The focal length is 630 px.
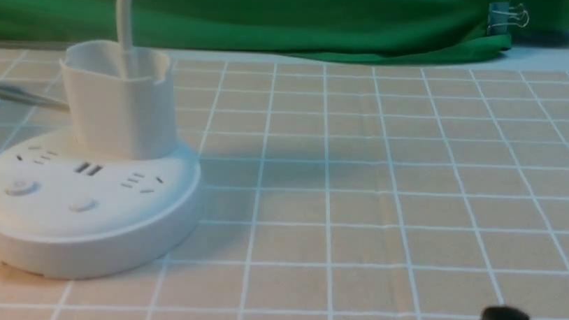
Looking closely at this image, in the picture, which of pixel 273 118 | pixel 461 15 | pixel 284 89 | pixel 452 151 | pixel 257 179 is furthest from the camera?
pixel 461 15

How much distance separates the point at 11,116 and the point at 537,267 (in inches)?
15.97

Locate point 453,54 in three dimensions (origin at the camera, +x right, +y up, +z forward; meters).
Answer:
(0.167, 0.105, 0.622)

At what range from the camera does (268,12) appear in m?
0.63

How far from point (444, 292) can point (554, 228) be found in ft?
0.34

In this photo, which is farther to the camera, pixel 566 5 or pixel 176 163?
pixel 566 5

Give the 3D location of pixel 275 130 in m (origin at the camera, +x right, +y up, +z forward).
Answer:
(-0.007, 0.024, 0.506)

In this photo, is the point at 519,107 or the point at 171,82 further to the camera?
the point at 519,107

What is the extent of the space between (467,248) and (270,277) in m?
0.12

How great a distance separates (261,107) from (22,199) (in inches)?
8.82

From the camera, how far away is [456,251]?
38.2 centimetres

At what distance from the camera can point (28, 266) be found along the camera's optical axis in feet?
1.16

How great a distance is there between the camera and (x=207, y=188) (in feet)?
1.42

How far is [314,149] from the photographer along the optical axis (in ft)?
1.58

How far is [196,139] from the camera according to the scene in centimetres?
49.1

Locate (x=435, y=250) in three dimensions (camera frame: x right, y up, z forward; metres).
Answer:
(0.093, -0.055, 0.382)

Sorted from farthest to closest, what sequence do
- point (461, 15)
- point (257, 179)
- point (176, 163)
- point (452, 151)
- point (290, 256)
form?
1. point (461, 15)
2. point (452, 151)
3. point (257, 179)
4. point (176, 163)
5. point (290, 256)

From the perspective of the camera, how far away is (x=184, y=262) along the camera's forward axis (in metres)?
0.37

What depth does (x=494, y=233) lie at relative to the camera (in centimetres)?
39.8

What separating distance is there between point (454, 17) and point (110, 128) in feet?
1.22

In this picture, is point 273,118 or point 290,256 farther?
point 273,118

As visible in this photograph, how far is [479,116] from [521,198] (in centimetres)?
12.0

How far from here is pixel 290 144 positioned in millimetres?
485
